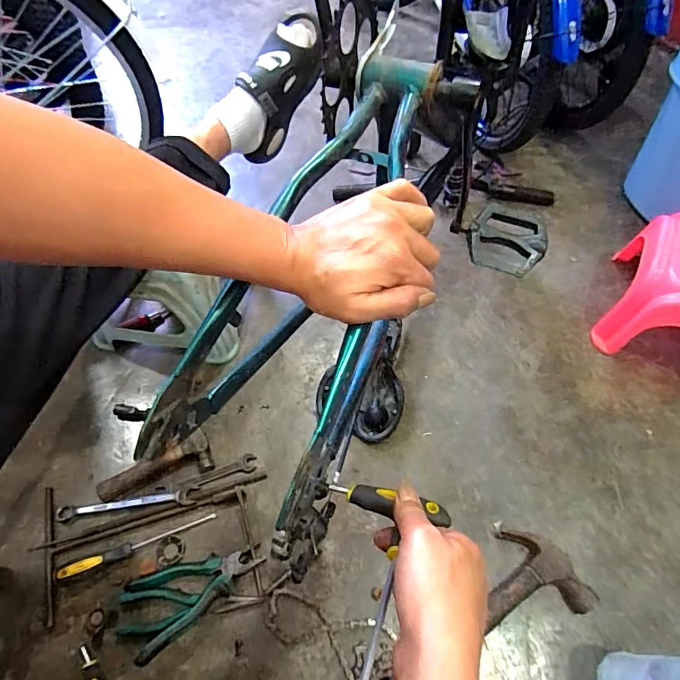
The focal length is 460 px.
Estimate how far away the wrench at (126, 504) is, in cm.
70.6
